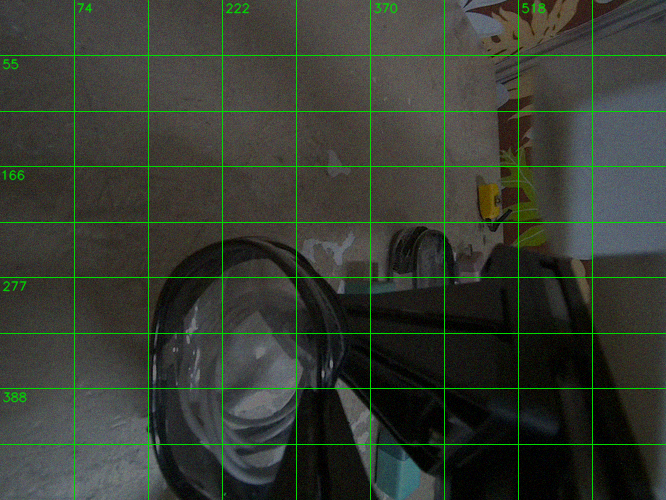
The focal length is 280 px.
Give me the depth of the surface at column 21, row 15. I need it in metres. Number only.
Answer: 0.101
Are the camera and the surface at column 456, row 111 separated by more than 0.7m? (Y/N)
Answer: N
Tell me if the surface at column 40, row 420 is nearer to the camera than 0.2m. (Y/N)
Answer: Y
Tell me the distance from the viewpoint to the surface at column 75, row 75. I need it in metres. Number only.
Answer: 0.113
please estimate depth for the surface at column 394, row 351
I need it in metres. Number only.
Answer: 0.095
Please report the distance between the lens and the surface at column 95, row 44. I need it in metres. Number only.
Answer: 0.118
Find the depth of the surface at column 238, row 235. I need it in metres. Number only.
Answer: 0.167
